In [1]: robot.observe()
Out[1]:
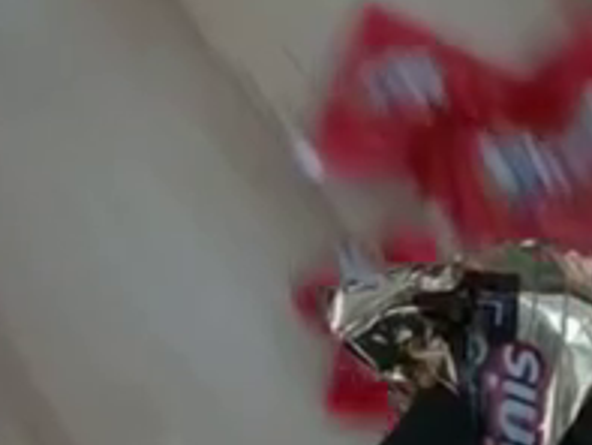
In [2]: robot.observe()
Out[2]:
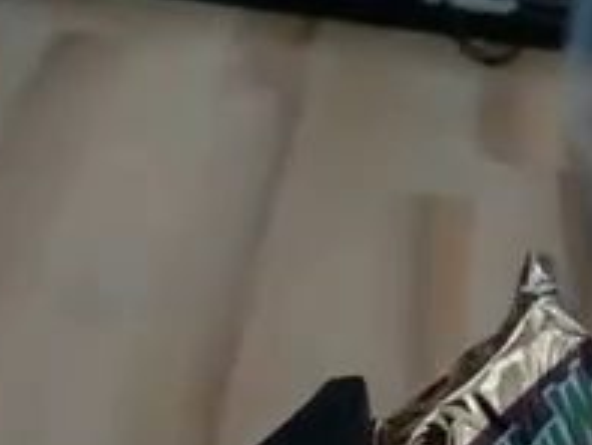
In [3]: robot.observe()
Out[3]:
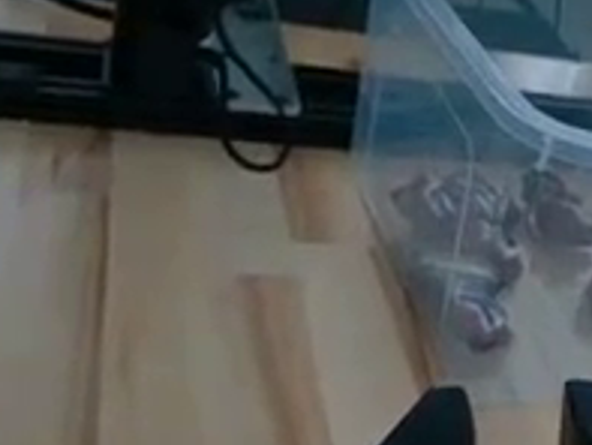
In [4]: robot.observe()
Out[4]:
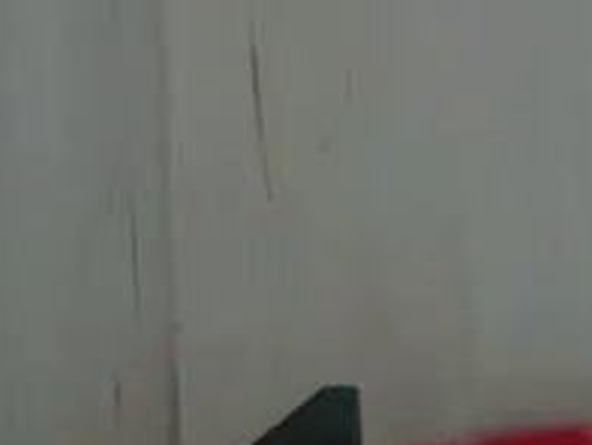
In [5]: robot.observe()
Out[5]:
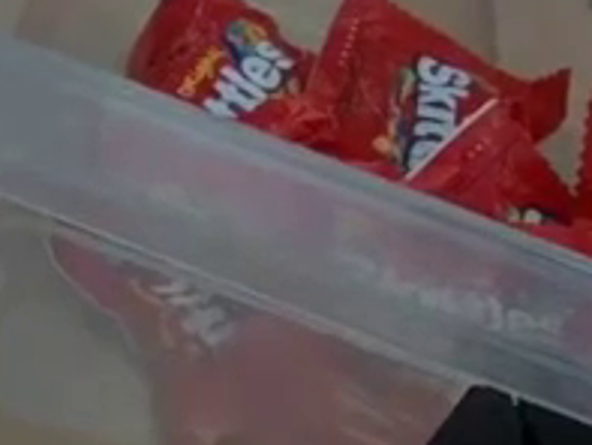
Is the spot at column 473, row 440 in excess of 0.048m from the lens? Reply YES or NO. YES
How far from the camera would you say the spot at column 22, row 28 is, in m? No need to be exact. Approximately 0.28m
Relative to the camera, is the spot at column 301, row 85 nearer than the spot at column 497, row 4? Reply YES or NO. YES
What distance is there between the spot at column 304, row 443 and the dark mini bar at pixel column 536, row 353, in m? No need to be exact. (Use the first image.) Approximately 0.26m
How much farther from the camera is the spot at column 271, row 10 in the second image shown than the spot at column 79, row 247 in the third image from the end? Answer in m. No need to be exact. 0.08m
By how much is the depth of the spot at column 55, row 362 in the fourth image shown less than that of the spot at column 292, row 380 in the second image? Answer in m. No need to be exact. 0.24m
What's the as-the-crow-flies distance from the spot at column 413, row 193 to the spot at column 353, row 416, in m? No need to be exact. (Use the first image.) Approximately 0.08m
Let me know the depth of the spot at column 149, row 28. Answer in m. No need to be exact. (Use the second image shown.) Approximately 0.55m
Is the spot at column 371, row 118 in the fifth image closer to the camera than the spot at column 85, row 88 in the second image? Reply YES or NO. YES
